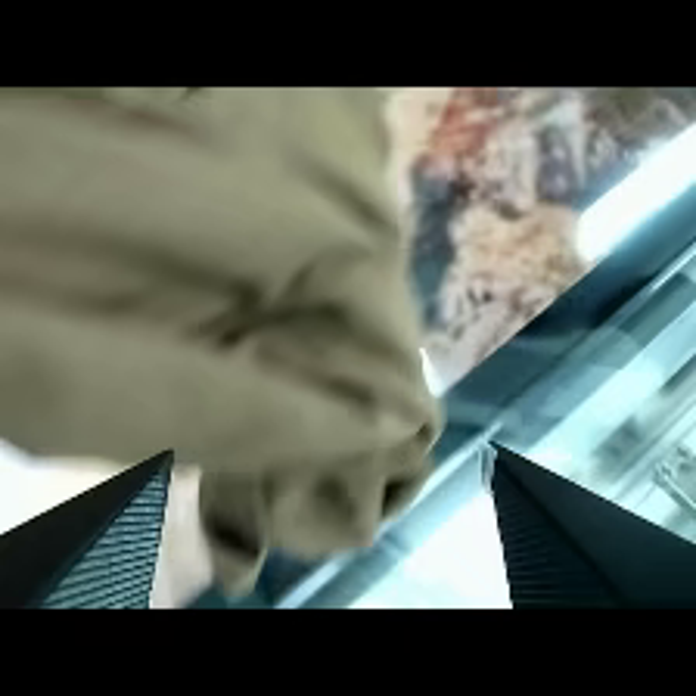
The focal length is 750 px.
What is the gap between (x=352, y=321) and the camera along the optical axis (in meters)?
0.347

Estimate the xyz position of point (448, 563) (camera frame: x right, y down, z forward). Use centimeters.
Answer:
(7.8, 12.7, 46.5)

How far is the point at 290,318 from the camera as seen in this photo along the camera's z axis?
13.21 inches

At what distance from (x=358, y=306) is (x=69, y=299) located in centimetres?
13.0

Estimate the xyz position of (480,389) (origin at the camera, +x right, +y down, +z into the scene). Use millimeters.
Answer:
(94, 18, 450)

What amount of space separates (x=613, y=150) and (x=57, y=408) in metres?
0.343

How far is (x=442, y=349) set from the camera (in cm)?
41.9

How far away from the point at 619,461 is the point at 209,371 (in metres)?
0.349

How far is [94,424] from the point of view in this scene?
0.987ft

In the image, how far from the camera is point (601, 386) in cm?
49.4

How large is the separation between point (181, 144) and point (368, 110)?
0.092 meters

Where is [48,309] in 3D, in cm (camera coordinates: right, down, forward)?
(-10.2, -1.9, 27.6)

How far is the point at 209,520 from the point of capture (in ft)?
1.182

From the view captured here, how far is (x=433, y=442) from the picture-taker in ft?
1.366

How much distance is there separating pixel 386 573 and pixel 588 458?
0.569 feet

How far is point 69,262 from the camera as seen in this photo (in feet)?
0.907

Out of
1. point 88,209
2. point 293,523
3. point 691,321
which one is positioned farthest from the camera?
point 691,321

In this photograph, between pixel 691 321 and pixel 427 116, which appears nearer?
pixel 427 116

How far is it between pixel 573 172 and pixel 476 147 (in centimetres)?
7.5

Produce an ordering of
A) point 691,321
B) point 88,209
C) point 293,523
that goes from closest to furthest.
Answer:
point 88,209 < point 293,523 < point 691,321

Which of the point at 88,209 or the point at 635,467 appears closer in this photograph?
the point at 88,209

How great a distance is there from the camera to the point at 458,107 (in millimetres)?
377
